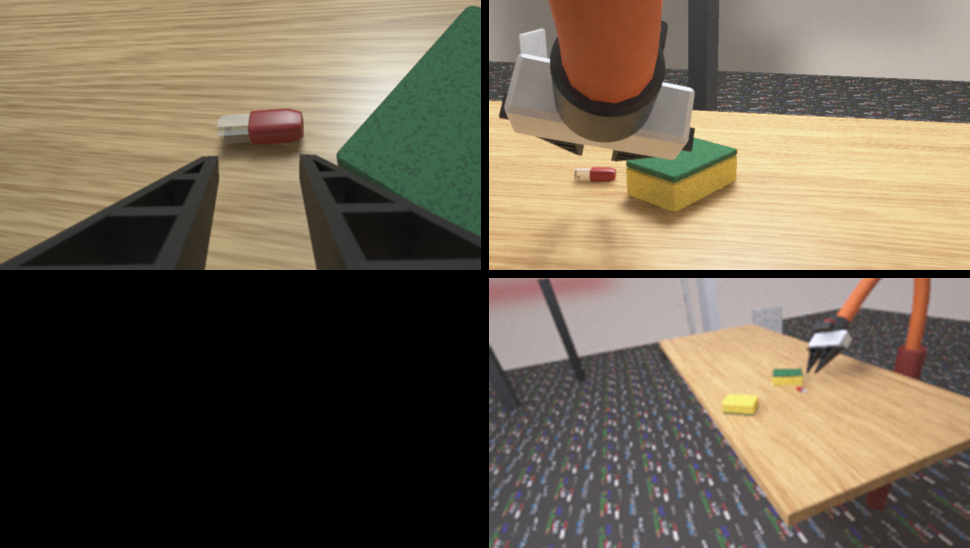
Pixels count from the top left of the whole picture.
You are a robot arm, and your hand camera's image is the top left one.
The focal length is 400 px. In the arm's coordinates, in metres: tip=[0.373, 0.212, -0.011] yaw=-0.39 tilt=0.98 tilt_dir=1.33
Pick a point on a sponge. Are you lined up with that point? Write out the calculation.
Sponge: at (453, 130)
Where the gripper would land if it went straight down: (284, 226)
Offset right in the picture ≈ 0.062 m
Offset up in the picture ≈ 0.010 m
Picture right, in the arm's axes = (cos(yaw), sin(yaw)) = (cos(-0.39), sin(-0.39)) = (0.925, -0.380)
Picture up, in the arm's axes = (-sin(yaw), cos(yaw)) = (0.380, 0.925)
Move = offset right × picture right + offset up × picture up = 0.062 × (0.925, -0.380) + 0.010 × (0.380, 0.925) = (0.061, -0.014) m
Target = tip + move = (0.373, 0.212) + (0.061, -0.014) = (0.434, 0.198) m
Length of the move = √(0.061² + (-0.014)²) = 0.063 m
Lined up (within 0.02 m)? 0.063 ≥ 0.02, so no
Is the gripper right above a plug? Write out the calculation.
Plug: at (262, 127)
Where the gripper would land if it went straight down: (284, 226)
Offset right in the picture ≈ -0.006 m
Offset up in the picture ≈ 0.040 m
Picture right, in the arm's axes = (cos(yaw), sin(yaw)) = (cos(-0.39), sin(-0.39)) = (0.925, -0.380)
Picture up, in the arm's axes = (-sin(yaw), cos(yaw)) = (0.380, 0.925)
Move = offset right × picture right + offset up × picture up = -0.006 × (0.925, -0.380) + 0.040 × (0.380, 0.925) = (0.010, 0.039) m
Target = tip + move = (0.373, 0.212) + (0.010, 0.039) = (0.383, 0.251) m
Length of the move = √(0.010² + 0.039²) = 0.040 m
Lined up (within 0.02 m)? 0.040 ≥ 0.02, so no
